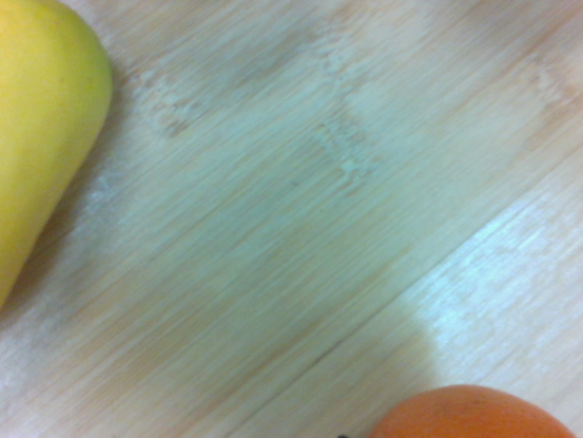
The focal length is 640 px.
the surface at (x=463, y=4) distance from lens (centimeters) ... 16.6
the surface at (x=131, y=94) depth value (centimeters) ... 15.5
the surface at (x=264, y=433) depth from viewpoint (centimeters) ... 15.6
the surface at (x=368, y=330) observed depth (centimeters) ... 16.1
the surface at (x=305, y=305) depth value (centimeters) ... 15.9
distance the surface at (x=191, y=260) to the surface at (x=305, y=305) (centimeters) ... 3.0
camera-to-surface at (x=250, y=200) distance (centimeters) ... 15.7
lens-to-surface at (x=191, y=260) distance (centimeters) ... 15.6
